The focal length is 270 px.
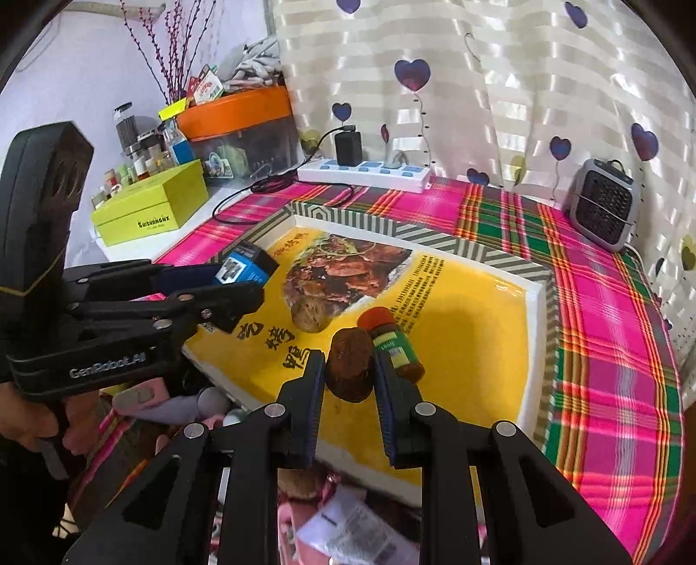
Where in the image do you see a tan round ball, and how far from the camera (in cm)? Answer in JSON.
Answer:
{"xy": [310, 315], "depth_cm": 20.3}

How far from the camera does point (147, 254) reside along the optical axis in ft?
1.235

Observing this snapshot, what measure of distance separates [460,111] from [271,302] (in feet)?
1.400

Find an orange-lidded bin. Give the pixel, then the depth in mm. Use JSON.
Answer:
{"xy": [237, 113], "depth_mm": 400}

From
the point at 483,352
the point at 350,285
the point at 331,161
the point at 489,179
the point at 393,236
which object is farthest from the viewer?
the point at 331,161

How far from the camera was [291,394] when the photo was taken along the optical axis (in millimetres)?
88

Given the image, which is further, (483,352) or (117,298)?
(483,352)

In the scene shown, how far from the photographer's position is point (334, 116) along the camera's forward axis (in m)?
0.498

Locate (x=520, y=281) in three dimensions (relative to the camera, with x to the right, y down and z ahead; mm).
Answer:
(175, -10, 229)

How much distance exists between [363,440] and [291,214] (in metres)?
0.288

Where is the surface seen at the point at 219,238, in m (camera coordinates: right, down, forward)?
(-0.190, -0.079, 0.364)

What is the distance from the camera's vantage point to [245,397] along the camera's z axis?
0.581 ft

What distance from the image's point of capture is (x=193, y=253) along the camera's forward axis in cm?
34.6

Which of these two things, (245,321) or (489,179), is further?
(489,179)

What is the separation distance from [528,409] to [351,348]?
0.141 meters

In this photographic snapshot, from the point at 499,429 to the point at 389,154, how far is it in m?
0.537

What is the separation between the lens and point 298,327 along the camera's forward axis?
0.690 ft

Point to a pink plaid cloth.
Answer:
(609, 347)

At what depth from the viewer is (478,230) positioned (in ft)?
1.066

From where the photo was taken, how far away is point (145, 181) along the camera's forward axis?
0.443 metres

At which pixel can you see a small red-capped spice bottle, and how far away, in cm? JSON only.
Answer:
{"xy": [393, 342], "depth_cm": 16.4}

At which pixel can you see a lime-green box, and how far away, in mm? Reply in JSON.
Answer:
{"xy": [151, 205], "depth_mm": 385}
